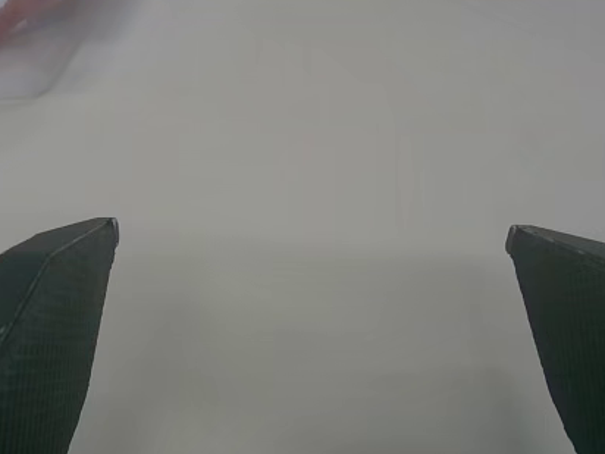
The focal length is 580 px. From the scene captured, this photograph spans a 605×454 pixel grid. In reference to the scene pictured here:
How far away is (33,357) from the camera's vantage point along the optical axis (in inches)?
2.60

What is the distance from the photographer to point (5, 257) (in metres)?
0.072

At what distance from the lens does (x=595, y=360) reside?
3.04 inches

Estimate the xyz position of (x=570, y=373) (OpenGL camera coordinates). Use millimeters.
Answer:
(37, -20, -82)

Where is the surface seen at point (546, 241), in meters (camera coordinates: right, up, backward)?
(0.038, -0.002, -0.092)

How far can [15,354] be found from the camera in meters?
0.063

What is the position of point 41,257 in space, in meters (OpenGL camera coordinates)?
(-0.033, -0.004, -0.071)

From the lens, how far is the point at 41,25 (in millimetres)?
215

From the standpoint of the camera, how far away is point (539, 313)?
92mm

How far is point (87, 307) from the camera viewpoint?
85 millimetres

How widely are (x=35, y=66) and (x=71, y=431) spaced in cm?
16.0

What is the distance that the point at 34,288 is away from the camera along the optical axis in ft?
0.220

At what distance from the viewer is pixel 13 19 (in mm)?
209
